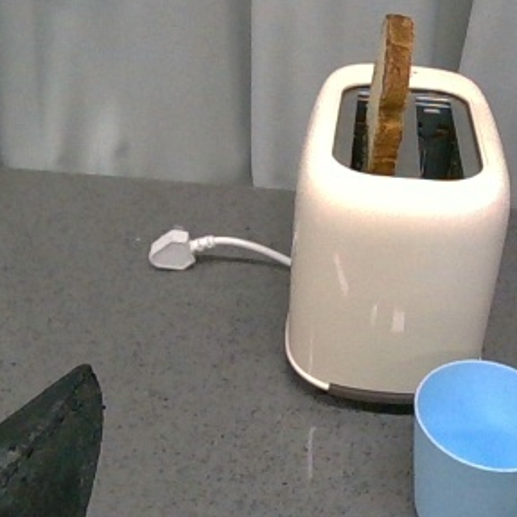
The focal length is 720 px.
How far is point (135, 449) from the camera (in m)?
0.447
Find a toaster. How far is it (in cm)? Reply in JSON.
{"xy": [395, 255], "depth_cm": 41.2}
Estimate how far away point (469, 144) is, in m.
0.459
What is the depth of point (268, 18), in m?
0.637
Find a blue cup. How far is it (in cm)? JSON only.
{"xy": [487, 422], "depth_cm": 42.3}
